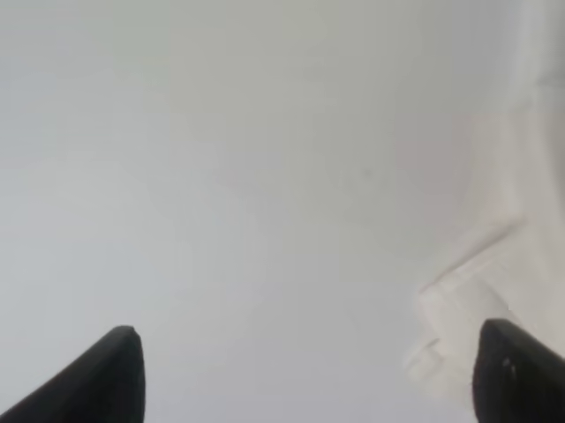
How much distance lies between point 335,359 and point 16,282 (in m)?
0.16

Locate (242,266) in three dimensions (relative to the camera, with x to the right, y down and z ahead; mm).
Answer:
(-19, 29, 263)

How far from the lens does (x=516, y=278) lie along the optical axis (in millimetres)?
255

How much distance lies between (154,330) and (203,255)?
4.6 centimetres

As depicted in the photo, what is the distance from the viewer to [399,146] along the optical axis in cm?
25.0

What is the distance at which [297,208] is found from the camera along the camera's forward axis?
257 mm

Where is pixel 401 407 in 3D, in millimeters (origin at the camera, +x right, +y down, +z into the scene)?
(59, 98, 266)

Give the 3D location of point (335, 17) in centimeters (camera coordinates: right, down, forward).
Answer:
(2.4, -8.6, 24.3)

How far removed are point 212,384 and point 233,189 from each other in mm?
100

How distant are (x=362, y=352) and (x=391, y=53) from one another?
0.14 m

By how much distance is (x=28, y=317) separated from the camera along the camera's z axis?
0.27 meters

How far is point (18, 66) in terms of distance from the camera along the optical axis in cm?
25.6

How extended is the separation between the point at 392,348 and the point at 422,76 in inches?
5.12

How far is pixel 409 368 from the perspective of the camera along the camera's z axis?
0.26 metres

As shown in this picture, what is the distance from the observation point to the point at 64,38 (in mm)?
252

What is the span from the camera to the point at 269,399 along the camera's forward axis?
0.27m

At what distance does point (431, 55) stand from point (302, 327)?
141mm

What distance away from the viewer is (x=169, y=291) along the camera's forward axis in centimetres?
26.7
